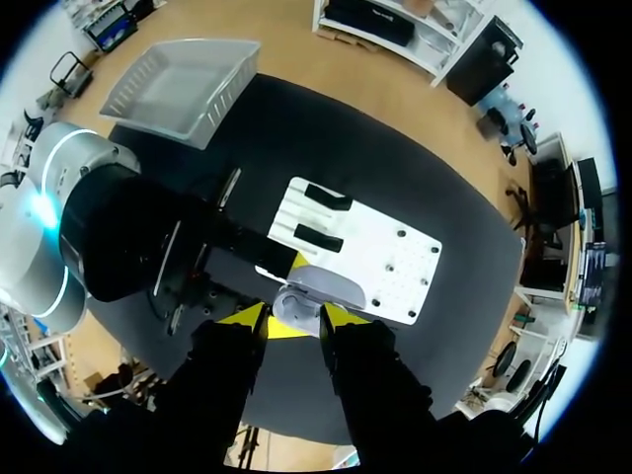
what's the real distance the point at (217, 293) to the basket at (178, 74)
~0.533m
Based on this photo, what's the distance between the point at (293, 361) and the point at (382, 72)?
~1.840m
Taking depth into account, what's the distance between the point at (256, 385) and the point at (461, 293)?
~0.446m
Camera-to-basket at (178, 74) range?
~0.335m
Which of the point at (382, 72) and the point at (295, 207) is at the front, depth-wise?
the point at (295, 207)
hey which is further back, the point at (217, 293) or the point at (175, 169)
the point at (175, 169)
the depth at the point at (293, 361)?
~0.306m
